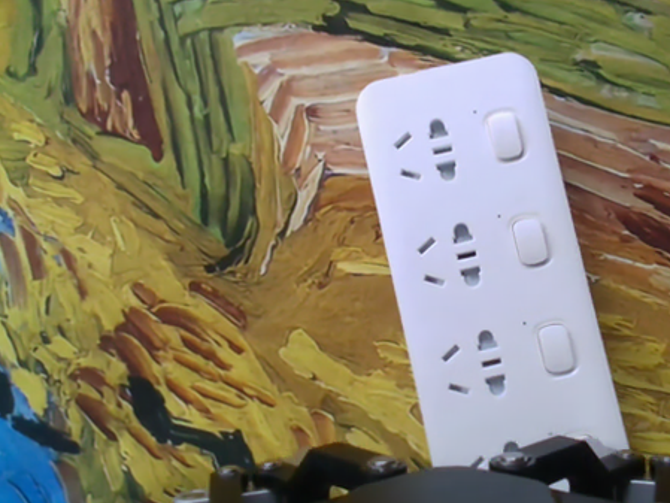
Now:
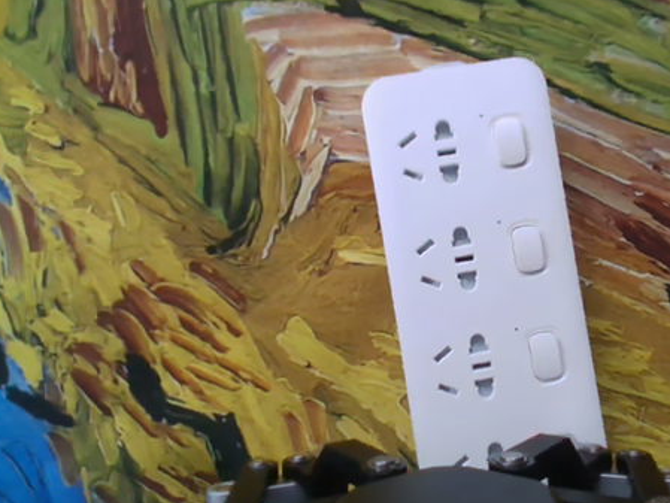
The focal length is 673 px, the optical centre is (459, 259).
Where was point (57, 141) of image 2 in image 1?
[57, 171]
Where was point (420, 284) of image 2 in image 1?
[423, 283]
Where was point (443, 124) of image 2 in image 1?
[438, 123]
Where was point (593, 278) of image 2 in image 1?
[599, 273]
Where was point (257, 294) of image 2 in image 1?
[257, 310]
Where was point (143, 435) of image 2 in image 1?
[148, 457]
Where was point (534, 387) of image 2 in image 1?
[547, 381]
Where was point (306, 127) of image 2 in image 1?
[300, 144]
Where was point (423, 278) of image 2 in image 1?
[426, 277]
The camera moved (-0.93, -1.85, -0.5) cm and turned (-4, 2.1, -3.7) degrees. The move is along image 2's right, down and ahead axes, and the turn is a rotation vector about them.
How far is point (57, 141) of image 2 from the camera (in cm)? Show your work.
In image 1: (57, 171)
Lens distortion: small
Corrected for the turn = (57, 171) rotated by (4, -2.1, 3.7) degrees = (25, 92)
Shift in y = 92 - 141 = -49 px
Pixels from centre = 92 - 259 = -167 px
Depth = (focal length * move down - pixels from centre * move ahead) / shift = (673 * (-1.85) - (-167) * (-0.5)) / (-49) = (-1245.05 - 83.5) / (-49) = -1328.55 / (-49) = 27.1 cm
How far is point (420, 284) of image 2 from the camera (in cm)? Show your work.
In image 1: (423, 283)
Lens distortion: small
Corrected for the turn = (423, 283) rotated by (4, -2.1, 3.7) degrees = (398, 233)
Shift in y = 233 - 284 = -51 px
Pixels from centre = 233 - 259 = -26 px
Depth = (focal length * move down - pixels from centre * move ahead) / shift = (673 * (-1.85) - (-26) * (-0.5)) / (-51) = (-1245.05 - 13) / (-51) = -1258.05 / (-51) = 24.7 cm
